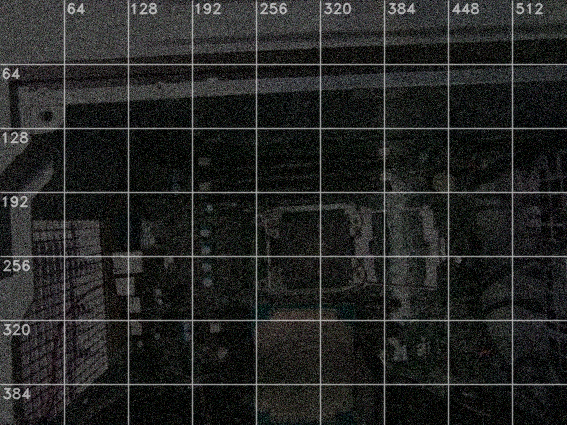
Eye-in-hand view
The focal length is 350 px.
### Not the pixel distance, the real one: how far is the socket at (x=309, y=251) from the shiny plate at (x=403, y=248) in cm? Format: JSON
{"value_cm": 8.2}

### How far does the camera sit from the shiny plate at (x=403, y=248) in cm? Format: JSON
{"value_cm": 30.3}

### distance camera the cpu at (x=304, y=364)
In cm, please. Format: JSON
{"value_cm": 14.7}

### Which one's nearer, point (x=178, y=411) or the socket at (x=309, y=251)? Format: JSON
{"value": "point (x=178, y=411)"}

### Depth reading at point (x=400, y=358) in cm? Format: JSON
{"value_cm": 30.2}

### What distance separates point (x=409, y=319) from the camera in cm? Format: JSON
{"value_cm": 30.3}

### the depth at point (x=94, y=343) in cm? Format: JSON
{"value_cm": 24.0}

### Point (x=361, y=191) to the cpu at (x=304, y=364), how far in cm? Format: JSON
{"value_cm": 18.2}

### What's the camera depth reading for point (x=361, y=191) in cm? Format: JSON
{"value_cm": 29.9}

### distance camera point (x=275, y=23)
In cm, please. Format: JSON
{"value_cm": 32.1}

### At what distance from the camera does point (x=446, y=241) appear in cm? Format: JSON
{"value_cm": 30.5}

